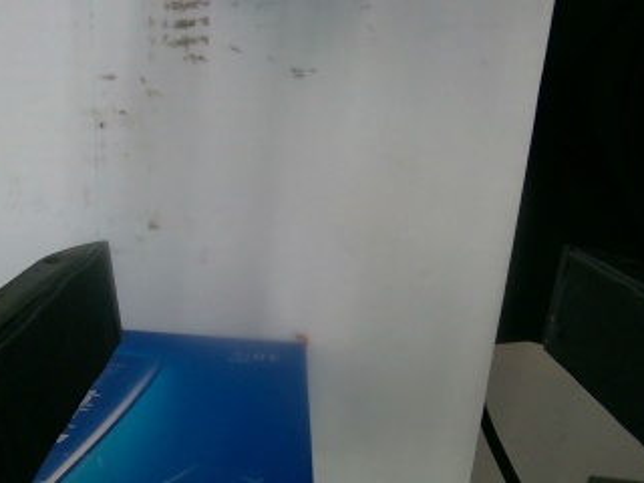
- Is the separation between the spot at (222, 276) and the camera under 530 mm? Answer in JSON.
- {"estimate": true}
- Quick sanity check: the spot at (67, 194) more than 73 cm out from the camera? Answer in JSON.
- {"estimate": false}
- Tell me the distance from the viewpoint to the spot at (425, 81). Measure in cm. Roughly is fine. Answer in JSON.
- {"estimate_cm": 30}
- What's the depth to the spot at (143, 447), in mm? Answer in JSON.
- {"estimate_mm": 195}
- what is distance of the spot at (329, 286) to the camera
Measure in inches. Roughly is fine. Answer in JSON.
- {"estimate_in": 13}
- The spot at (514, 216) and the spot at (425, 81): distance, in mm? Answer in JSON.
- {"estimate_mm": 114}
